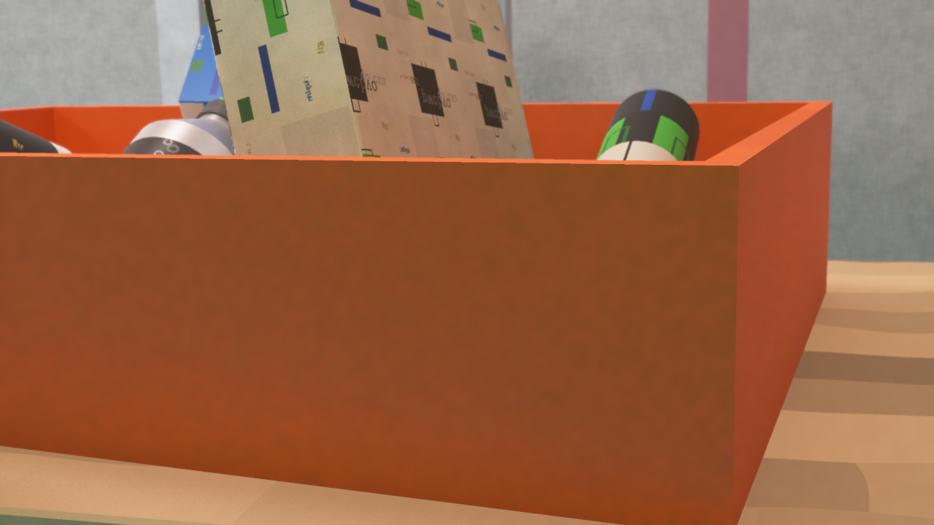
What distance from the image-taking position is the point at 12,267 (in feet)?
1.511

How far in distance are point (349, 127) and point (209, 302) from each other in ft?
0.305

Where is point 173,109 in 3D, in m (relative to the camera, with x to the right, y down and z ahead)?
(-0.222, -0.115, 0.877)

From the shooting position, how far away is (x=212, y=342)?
43.2 cm

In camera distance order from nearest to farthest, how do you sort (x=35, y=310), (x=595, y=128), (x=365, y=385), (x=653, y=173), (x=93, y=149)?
(x=653, y=173) → (x=365, y=385) → (x=35, y=310) → (x=595, y=128) → (x=93, y=149)

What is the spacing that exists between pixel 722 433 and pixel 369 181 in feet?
0.472

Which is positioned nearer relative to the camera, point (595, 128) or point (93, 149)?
point (595, 128)

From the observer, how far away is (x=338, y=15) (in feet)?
1.555

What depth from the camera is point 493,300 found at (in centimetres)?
38.8

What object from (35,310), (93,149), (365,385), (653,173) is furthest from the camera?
(93,149)

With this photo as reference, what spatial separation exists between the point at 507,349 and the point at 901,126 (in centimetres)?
357.4

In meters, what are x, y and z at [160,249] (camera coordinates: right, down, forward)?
(-0.114, -0.005, 0.433)

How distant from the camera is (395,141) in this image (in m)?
0.497

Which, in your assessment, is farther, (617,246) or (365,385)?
(365,385)

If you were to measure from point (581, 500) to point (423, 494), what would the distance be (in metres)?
0.058

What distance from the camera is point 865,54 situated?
3641mm

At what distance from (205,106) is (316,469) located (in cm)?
34.1

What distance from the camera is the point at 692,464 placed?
37.4 cm

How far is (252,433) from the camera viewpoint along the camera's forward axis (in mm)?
433

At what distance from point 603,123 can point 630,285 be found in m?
0.403

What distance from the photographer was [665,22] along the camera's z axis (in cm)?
371.5

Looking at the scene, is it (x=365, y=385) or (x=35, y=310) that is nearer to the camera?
(x=365, y=385)

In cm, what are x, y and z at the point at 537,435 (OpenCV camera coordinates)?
(2.4, 5.8, 39.1)
